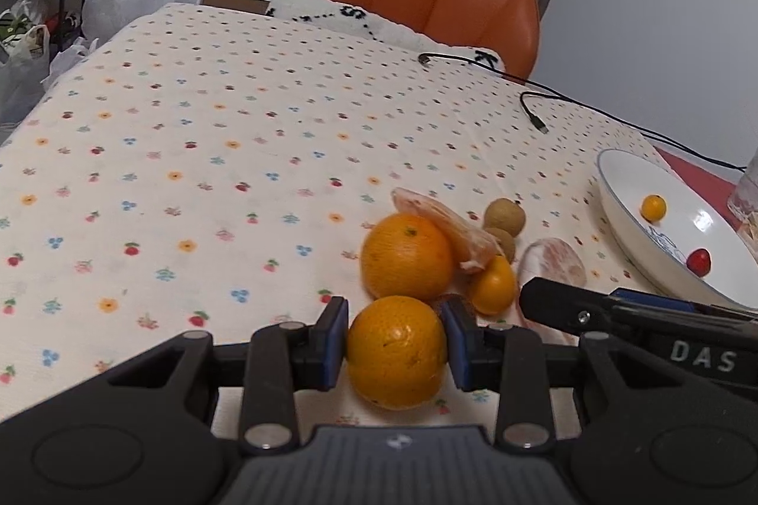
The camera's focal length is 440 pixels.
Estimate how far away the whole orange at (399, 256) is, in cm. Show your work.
Physical size ≈ 3.9 cm
Opposite edges: (361, 254), (453, 259)
Size in the image = √((453 - 361)² + (259 - 254)²) = 92 px
Distance from the camera = focal length × physical size / size in the image = 440 × 3.9 / 92 = 18.7 cm
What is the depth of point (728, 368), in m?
0.102
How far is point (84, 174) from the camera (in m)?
0.183
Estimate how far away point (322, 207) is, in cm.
23.2
